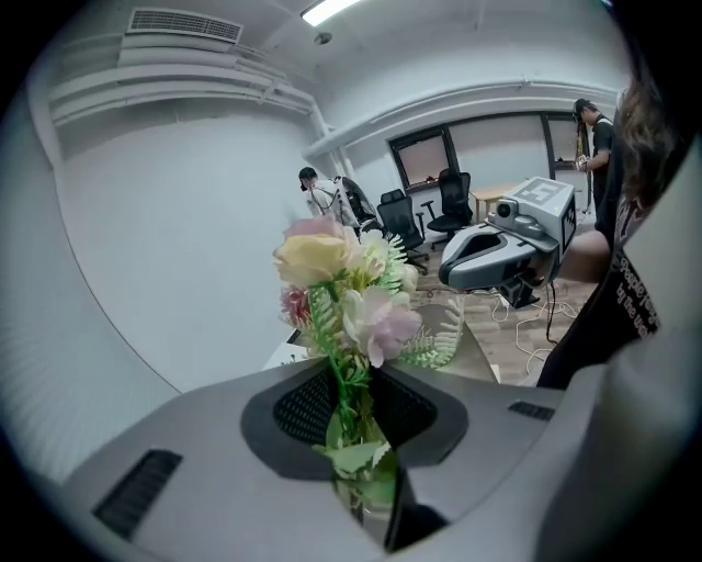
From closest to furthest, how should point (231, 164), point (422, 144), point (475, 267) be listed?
point (475, 267)
point (231, 164)
point (422, 144)

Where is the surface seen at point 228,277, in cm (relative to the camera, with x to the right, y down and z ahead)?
(-107.5, -0.4, 122.9)

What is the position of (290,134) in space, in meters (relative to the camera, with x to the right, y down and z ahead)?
(-0.956, -2.181, 1.946)

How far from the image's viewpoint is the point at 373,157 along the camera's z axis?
233.3cm

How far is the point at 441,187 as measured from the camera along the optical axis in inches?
82.48

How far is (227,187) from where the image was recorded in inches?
48.64

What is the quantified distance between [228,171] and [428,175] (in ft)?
9.806

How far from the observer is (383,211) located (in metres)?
2.408

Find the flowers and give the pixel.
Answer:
[342, 289]

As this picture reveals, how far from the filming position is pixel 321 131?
6.300ft

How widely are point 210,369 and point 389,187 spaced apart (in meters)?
3.226

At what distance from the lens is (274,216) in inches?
67.24

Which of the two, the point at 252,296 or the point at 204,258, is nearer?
the point at 204,258

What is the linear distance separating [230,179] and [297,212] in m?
0.902

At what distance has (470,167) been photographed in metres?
2.069

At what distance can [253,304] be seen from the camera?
1.412 m

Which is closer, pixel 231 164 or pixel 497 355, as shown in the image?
pixel 497 355

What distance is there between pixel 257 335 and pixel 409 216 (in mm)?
2471
